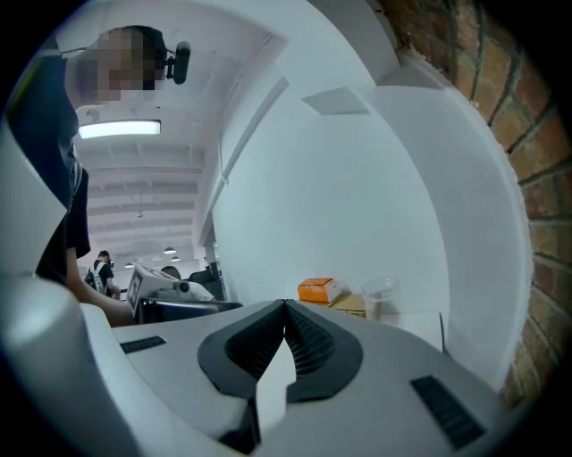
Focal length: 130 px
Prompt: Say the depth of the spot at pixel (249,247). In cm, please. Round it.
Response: Its depth is about 113 cm.

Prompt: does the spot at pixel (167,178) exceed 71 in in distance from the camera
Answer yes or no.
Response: yes

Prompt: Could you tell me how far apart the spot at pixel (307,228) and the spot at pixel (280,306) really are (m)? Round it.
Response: The distance is about 0.56 m.

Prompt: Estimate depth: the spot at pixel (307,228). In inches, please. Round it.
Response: I'd say 26 in.

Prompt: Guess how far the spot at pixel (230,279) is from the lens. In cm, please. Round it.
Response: The depth is 170 cm.

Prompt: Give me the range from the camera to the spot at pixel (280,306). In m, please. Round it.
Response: It's roughly 0.10 m from the lens.

